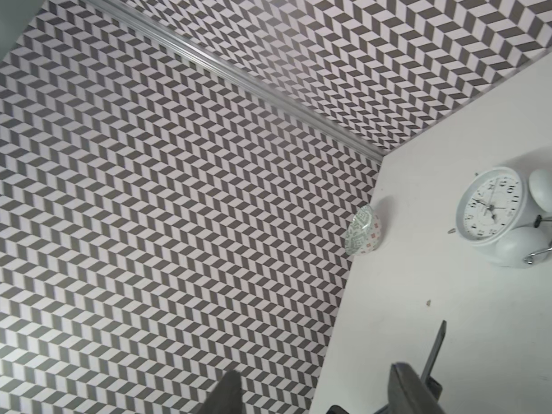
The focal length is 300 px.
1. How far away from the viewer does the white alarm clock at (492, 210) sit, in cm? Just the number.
34.4
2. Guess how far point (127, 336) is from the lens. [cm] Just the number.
66.1
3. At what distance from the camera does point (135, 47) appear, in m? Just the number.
0.755
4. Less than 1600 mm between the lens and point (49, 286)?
yes
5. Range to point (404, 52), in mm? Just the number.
542
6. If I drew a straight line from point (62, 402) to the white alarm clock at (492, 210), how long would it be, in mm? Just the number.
808
